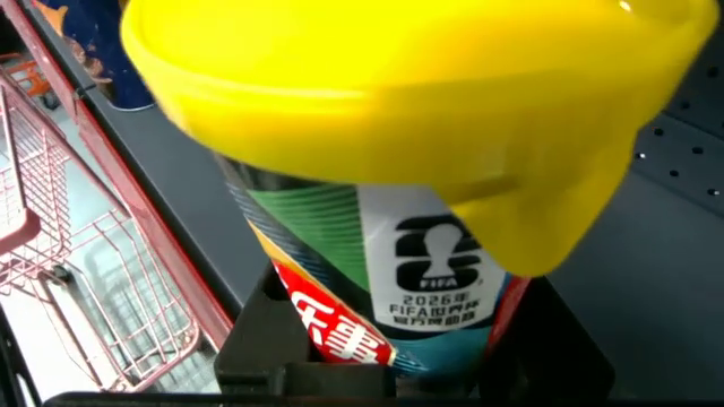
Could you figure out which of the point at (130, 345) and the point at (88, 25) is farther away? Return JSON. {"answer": "point at (130, 345)"}
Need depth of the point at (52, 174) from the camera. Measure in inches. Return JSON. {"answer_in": 28.8}
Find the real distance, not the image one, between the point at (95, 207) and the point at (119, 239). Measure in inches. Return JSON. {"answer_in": 7.1}
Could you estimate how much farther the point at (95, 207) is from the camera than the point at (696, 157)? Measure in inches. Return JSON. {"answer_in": 43.6}
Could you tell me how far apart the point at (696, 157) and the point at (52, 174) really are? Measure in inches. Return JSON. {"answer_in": 37.9}
